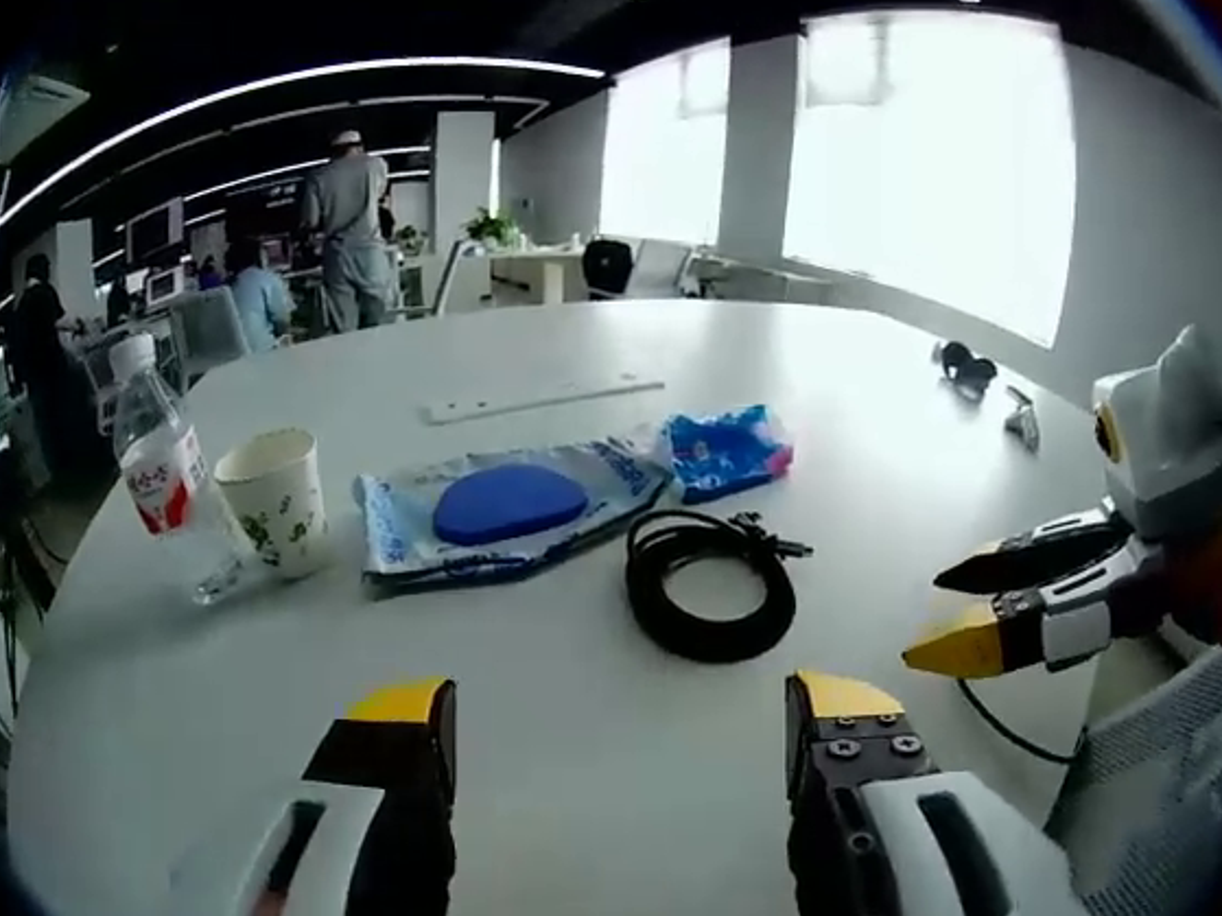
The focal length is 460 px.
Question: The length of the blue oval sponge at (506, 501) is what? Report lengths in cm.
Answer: 10.7 centimeters

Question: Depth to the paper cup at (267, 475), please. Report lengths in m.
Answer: 0.210 meters

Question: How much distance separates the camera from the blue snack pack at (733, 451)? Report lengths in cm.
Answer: 40.8 centimeters

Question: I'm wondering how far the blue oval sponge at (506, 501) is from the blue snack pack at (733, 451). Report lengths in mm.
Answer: 210 millimeters

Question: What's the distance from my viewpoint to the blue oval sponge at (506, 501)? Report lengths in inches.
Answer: 12.5 inches

